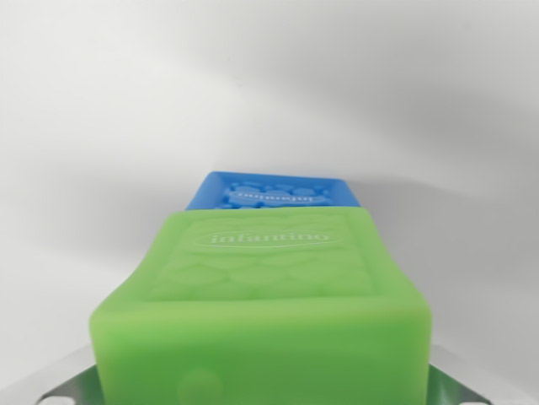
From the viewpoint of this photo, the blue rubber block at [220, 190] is 0.146 meters away.
